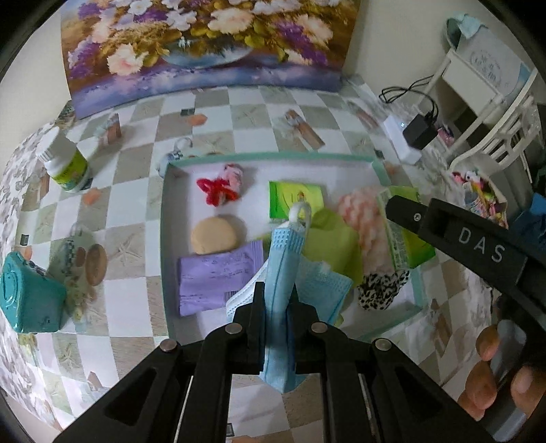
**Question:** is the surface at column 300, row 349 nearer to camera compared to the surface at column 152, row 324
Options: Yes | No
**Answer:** Yes

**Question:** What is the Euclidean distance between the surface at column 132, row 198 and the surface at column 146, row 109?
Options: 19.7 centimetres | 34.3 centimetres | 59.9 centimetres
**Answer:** 19.7 centimetres

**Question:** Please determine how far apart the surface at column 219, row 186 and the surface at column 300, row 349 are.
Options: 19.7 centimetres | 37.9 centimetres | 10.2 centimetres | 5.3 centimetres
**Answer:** 19.7 centimetres

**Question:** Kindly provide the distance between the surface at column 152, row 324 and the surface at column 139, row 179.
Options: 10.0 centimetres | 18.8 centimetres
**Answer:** 18.8 centimetres

